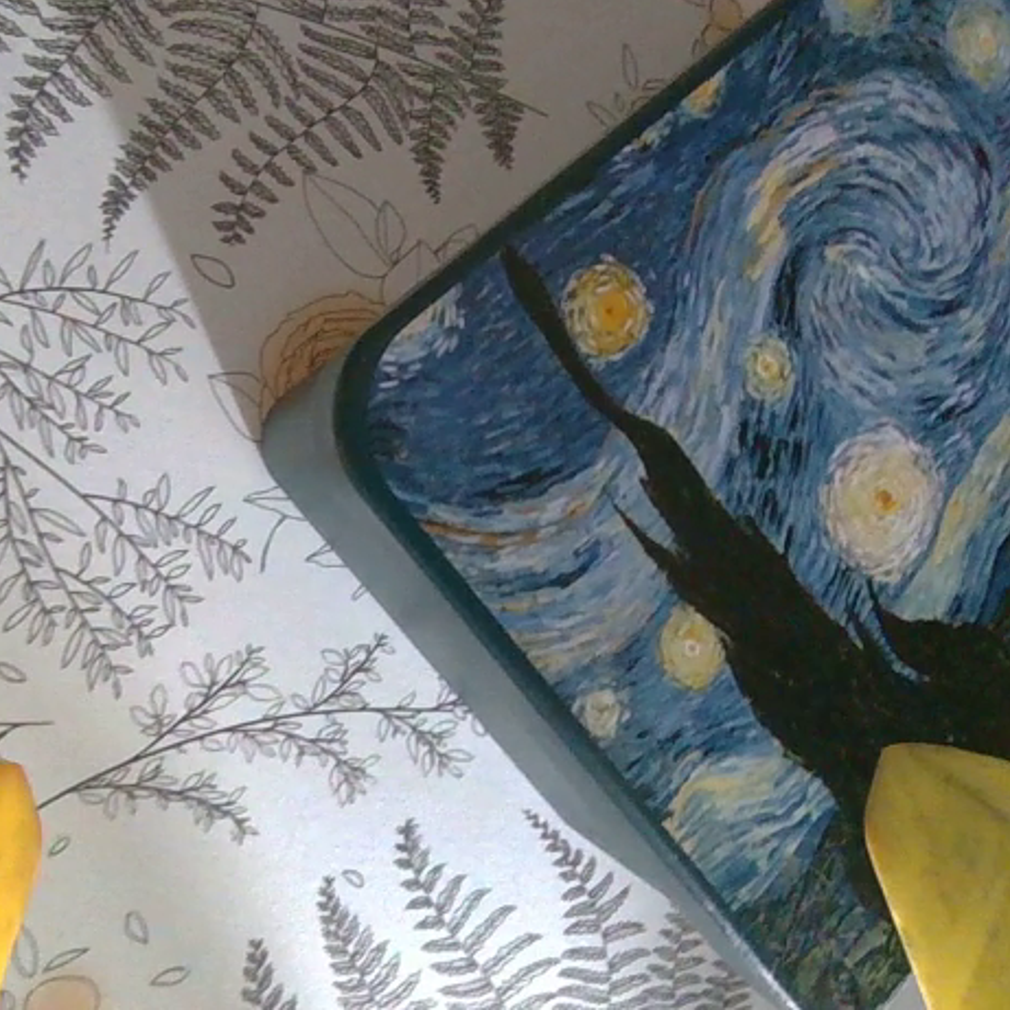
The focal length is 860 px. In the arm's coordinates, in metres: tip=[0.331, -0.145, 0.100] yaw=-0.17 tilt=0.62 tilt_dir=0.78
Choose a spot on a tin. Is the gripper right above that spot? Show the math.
Tin: at (778, 395)
Where the gripper would land: (287, 672)
Offset right in the image ≈ 0.055 m
Offset up in the image ≈ 0.048 m
Image right, in the arm's axes = (cos(yaw), sin(yaw)) = (cos(-0.17), sin(-0.17)) = (0.986, -0.169)
Image up, in the arm's axes = (-sin(yaw), cos(yaw)) = (0.169, 0.986)
Move = offset right * image right + offset up * image up = 0.055 * (0.986, -0.169) + 0.048 * (0.169, 0.986) = (0.062, 0.038) m
New position = tip + move = (0.331, -0.145) + (0.062, 0.038) = (0.393, -0.107) m
Length of the move = sqrt(0.062^2 + 0.038^2) = 0.073 m
Lined up (within 0.02 m)? 0.073 >= 0.02, so no
